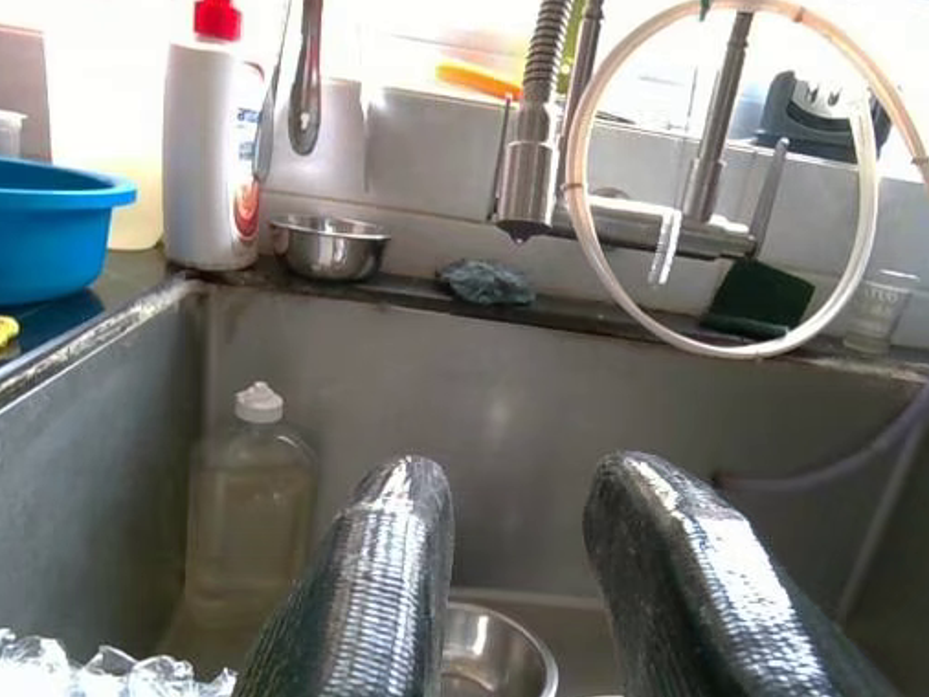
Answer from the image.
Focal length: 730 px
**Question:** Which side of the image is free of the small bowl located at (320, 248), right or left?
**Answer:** right

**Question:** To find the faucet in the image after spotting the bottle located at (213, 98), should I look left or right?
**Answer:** right

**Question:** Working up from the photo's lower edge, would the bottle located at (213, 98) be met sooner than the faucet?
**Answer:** no

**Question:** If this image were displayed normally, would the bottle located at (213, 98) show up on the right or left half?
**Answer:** left

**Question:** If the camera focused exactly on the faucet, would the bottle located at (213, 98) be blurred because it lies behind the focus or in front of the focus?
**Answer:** behind the focus

